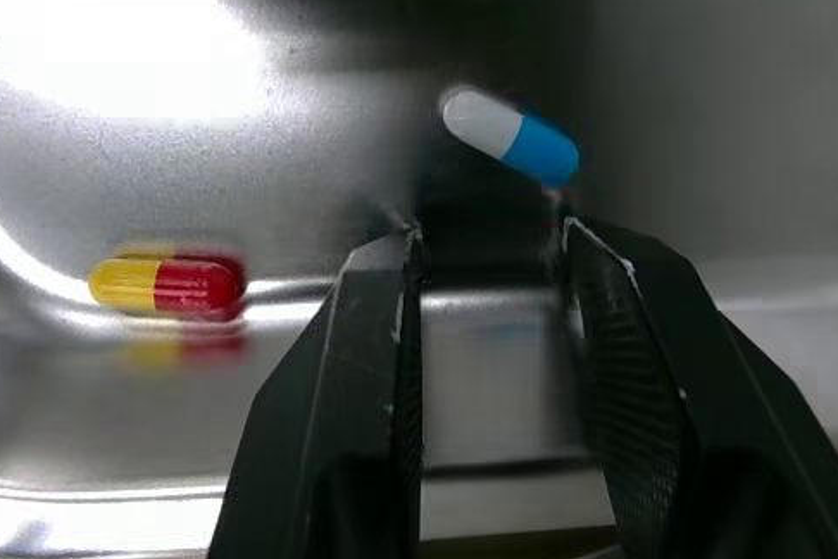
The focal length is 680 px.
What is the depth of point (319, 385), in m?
0.065
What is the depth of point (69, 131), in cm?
9.4
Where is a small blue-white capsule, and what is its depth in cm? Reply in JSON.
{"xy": [521, 140], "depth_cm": 9.7}
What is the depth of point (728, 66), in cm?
9.6
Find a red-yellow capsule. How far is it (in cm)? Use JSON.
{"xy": [133, 285], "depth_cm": 9.7}
